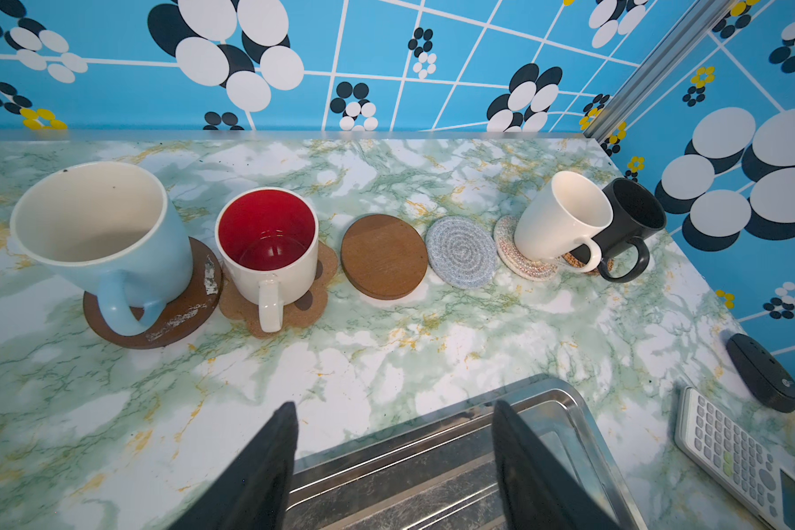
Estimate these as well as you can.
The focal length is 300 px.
(1) When the wrist drifts left in the image from above the blue mug at 96,223, is it going away from or toward the brown disc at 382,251? Return JSON.
Solution: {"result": "away from"}
(2) From the camera's view, does putting your hand on the left side of the blue mug at 96,223 and pushing move the blue mug at 96,223 toward the brown disc? Return JSON.
Solution: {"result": "yes"}
(3) If the gripper is at the image centre, which way, right or left, must it move in the image to get away from the red-lined mug at 267,223? Return JSON.
Solution: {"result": "right"}
